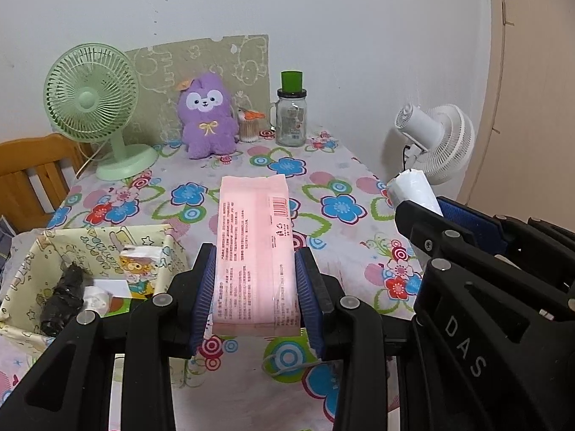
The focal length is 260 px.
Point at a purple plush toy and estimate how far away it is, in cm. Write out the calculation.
Location: (204, 113)
Edges: (180, 120), (230, 111)
Size in pixels = √((230 − 180)² + (120 − 111)²) = 51 px
Actual size ≈ 12.6 cm
Distance from the camera = focal length × actual size ÷ size in pixels = 260 × 12.6 ÷ 51 = 64.2 cm
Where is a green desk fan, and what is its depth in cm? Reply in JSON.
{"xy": [92, 83], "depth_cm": 40.7}
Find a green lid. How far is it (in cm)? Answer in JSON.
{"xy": [292, 79], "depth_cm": 57.1}
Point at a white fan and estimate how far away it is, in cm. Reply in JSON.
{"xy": [442, 132], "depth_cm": 66.1}
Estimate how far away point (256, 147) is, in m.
0.653
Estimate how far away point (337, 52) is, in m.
0.679
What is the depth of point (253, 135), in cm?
69.2
